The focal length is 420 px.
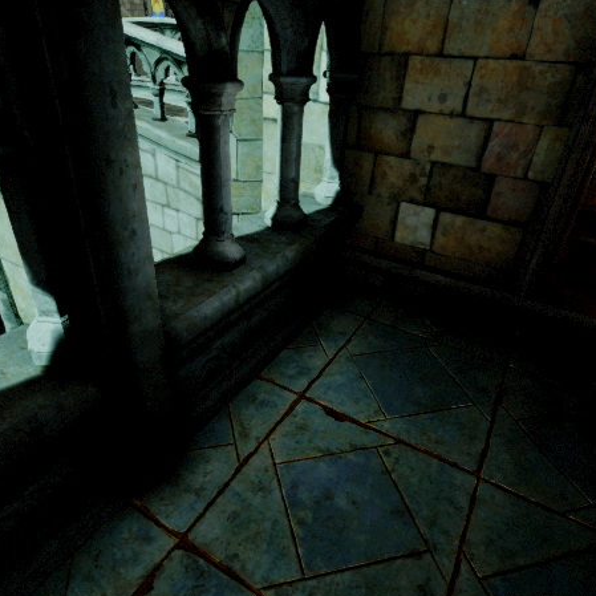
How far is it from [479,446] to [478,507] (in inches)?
20.1

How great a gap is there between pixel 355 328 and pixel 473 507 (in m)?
1.96

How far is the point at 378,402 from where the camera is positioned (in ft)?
11.2

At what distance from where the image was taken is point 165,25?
9.13 meters

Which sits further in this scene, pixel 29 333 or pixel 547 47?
pixel 547 47

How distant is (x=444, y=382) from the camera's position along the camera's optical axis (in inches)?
144

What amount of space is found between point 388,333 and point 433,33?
108 inches

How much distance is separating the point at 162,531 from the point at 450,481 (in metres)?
1.83

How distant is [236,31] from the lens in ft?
8.10

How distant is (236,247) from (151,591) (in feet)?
7.03

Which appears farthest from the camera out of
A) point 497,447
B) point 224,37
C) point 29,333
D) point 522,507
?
point 497,447

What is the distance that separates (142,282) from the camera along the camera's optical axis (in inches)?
82.6

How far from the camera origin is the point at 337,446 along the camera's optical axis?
3.02 meters

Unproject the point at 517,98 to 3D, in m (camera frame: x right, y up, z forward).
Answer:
(1.88, 1.71, 3.65)

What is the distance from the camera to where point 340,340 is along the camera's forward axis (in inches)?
161

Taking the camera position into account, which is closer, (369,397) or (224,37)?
(224,37)

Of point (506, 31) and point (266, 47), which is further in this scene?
point (266, 47)

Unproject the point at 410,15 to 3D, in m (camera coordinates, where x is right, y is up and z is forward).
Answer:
(1.01, 2.52, 3.78)

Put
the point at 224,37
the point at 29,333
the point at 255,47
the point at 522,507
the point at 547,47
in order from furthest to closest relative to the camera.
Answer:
the point at 255,47 > the point at 547,47 > the point at 522,507 > the point at 224,37 > the point at 29,333

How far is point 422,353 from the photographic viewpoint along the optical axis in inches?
157

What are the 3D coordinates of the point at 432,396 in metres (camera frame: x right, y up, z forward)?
(1.10, -0.80, 3.51)

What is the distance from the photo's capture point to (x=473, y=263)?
4437mm

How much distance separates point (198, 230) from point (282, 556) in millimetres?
5178
